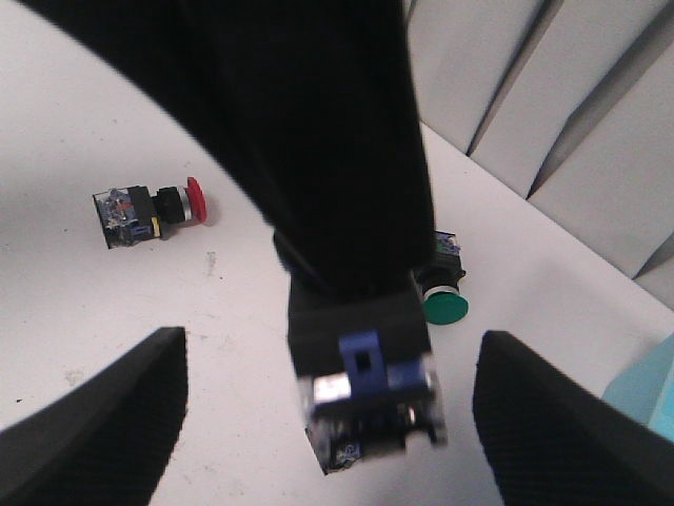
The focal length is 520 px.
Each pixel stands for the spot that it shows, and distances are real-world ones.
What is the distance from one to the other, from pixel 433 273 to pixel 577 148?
0.183 metres

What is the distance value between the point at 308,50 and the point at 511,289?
438mm

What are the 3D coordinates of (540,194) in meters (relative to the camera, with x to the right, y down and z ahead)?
(0.213, -0.048, 0.535)

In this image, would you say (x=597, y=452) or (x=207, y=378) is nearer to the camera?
(x=597, y=452)

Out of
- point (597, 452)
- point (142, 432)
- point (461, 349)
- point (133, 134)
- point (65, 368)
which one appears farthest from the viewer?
point (133, 134)

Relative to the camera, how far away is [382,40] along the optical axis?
7.6cm

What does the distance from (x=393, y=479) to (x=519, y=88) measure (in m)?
0.351

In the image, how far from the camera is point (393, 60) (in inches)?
3.09

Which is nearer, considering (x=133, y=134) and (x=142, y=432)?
(x=142, y=432)

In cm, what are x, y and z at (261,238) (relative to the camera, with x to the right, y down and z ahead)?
(-5.9, -0.2, 42.2)

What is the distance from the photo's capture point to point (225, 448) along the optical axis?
0.330 m

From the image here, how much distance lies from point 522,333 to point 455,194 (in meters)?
0.155

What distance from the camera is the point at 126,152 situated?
462 millimetres

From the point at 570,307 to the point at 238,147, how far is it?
0.464 meters

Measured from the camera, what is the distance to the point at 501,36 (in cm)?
47.0

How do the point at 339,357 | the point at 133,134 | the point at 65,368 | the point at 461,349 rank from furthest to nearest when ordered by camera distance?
the point at 133,134 → the point at 461,349 → the point at 65,368 → the point at 339,357

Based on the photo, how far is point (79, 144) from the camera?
456 millimetres

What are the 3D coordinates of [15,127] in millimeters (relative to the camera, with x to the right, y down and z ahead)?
(-277, -99, 455)

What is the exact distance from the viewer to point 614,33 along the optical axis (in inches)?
15.82

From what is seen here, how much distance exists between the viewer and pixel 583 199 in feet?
1.645

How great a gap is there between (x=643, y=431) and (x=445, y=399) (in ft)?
1.093

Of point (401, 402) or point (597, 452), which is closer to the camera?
point (597, 452)

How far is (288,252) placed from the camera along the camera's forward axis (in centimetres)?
13.0
